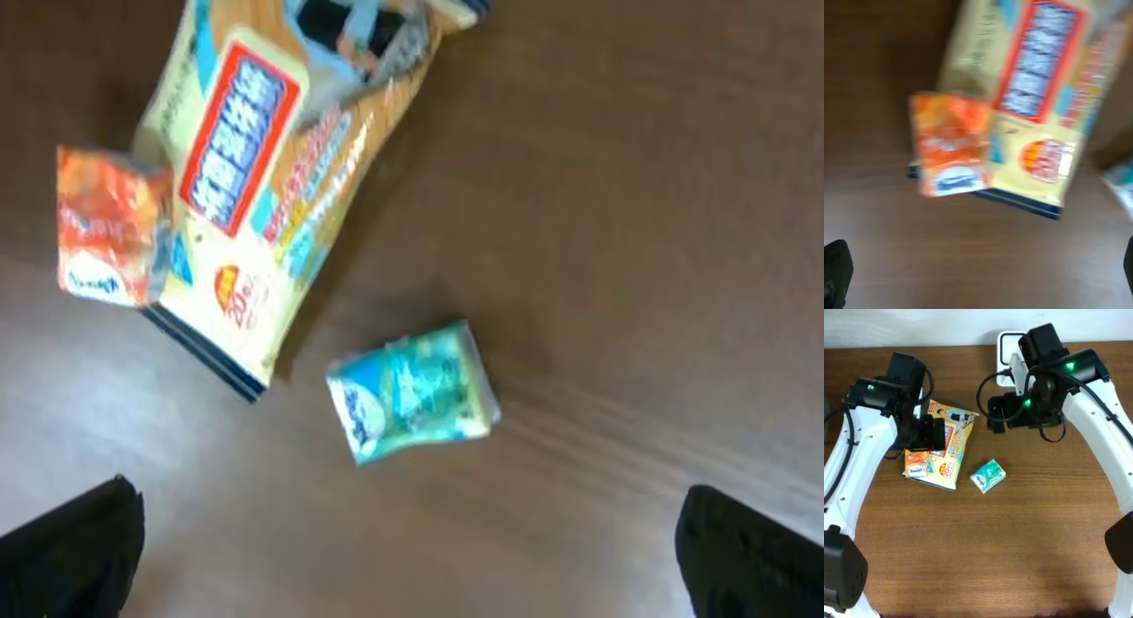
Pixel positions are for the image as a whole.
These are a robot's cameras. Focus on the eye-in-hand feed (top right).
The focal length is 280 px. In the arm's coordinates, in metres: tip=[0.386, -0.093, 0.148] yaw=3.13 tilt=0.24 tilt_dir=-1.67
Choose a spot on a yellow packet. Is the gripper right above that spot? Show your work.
Yellow packet: at (1046, 102)
Where the gripper would land: (985, 168)
Error right in the picture ≈ 0.045 m
Error up in the picture ≈ 0.048 m
Picture right, in the arm's axes = (cos(yaw), sin(yaw)) = (cos(3.13), sin(3.13)) = (-1.000, 0.012)
Picture up, in the arm's axes = (-sin(yaw), cos(yaw)) = (-0.012, -1.000)
Move = error right * picture right + error up * picture up = 0.045 * (-1.000, 0.012) + 0.048 * (-0.012, -1.000) = (-0.046, -0.047) m
New position = tip + move = (0.386, -0.093) + (-0.046, -0.047) = (0.340, -0.140) m
Length of the move = sqrt((-0.046)^2 + (-0.047)^2) = 0.066 m
Lined up (within 0.02 m)? 0.066 >= 0.02, so no
